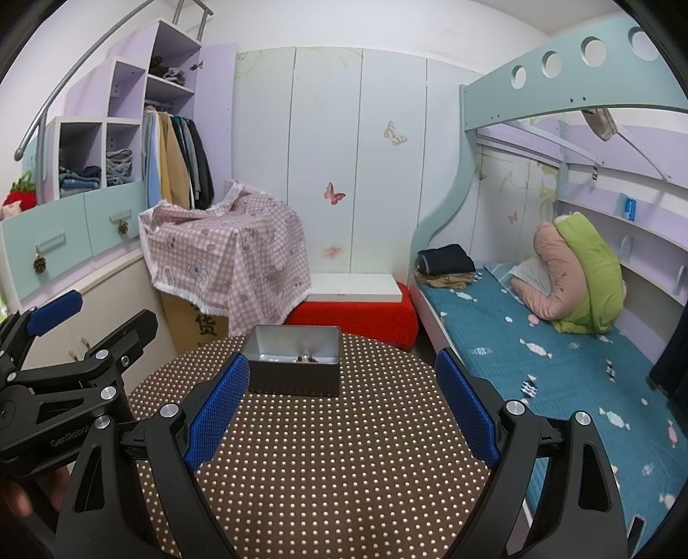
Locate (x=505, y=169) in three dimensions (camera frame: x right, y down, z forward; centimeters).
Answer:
(110.4, -77.7, 139.0)

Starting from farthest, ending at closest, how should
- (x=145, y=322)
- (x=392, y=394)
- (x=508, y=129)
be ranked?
(x=508, y=129) > (x=392, y=394) > (x=145, y=322)

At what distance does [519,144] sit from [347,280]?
4.885 ft

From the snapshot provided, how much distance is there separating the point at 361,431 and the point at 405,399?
0.296 feet

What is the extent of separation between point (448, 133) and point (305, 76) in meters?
0.930

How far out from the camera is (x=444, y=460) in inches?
10.38

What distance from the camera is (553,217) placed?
149.1 centimetres

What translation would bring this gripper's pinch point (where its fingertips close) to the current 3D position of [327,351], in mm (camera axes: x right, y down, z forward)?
(-21, 76, 326)

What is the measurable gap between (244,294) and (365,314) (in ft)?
2.344

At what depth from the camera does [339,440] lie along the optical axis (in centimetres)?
30.4

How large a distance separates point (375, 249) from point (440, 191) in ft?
1.842

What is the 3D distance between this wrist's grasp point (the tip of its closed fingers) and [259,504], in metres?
0.237

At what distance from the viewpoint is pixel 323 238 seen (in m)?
1.632

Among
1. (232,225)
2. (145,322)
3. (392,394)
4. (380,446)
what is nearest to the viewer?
(145,322)

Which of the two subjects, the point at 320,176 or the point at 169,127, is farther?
the point at 320,176

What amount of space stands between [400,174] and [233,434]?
1541 millimetres

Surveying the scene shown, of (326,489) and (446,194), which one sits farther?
(446,194)

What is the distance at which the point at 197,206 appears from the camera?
1270 millimetres

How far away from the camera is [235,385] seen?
9.5cm

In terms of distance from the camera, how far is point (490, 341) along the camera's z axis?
959mm

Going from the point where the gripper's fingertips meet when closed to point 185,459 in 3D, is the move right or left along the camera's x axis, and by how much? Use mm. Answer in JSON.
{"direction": "left", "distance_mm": 42}

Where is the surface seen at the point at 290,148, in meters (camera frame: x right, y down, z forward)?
(-0.288, -0.813, 1.401)

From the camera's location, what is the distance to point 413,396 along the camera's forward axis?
1.237 feet

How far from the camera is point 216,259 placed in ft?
2.798

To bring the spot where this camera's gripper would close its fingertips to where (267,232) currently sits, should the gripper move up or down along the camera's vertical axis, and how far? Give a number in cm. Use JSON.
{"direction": "up", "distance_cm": 26.5}

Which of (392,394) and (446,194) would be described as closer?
(392,394)

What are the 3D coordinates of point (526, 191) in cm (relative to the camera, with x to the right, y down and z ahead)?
(131.1, -66.2, 143.7)
